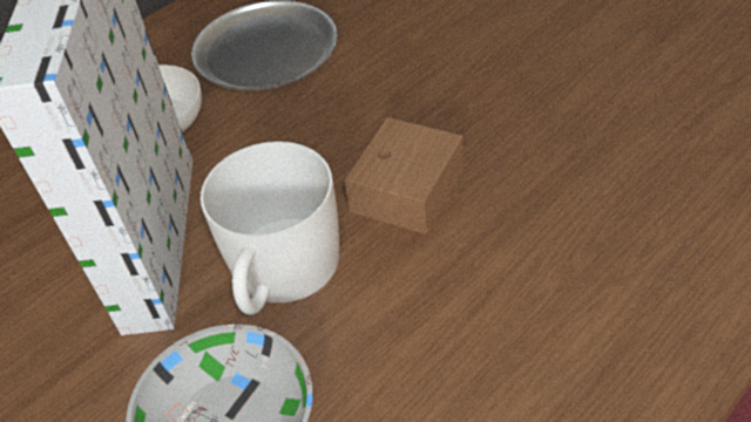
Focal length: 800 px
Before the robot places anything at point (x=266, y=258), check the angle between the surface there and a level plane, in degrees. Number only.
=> 88
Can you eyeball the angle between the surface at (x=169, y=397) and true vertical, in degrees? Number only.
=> 48
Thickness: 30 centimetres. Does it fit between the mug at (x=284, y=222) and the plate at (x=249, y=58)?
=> no
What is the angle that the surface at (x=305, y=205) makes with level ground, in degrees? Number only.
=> 84
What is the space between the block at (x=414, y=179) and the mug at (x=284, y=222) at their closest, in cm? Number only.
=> 2
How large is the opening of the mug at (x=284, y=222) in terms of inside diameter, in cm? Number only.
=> 9
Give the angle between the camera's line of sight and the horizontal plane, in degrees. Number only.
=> 47
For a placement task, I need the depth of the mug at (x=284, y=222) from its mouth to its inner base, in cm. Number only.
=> 8
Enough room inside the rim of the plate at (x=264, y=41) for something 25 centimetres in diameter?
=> no
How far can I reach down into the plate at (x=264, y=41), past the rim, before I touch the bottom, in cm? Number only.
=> 1
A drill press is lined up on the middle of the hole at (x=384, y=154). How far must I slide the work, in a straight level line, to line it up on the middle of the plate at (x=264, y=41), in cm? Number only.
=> 24
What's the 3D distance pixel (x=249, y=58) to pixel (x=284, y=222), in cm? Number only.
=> 23
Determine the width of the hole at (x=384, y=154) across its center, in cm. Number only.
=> 1
